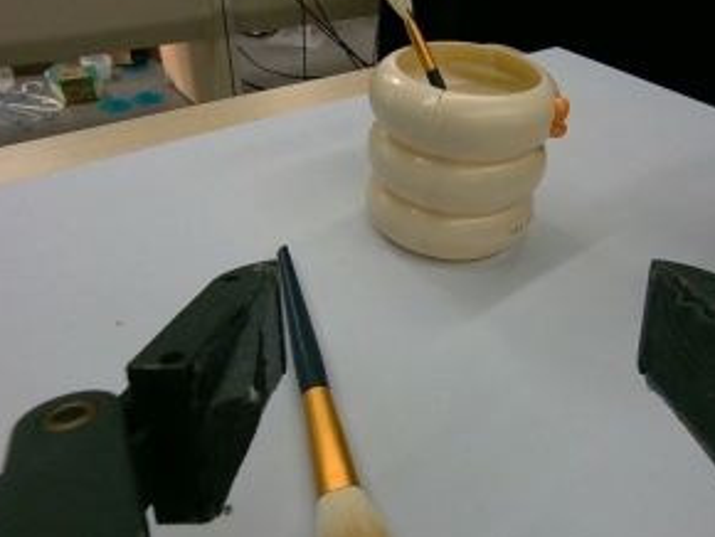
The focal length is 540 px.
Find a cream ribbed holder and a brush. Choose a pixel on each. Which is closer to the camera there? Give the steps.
Cream ribbed holder: pixel (454, 139), depth ~ 25.8 cm
Brush: pixel (351, 525), depth ~ 17.8 cm
Depths: 17.8 < 25.8
Closer: brush
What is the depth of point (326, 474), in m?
0.197
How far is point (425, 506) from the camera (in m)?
0.199
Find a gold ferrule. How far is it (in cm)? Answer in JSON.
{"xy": [331, 459], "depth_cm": 20.2}
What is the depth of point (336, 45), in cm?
179.8
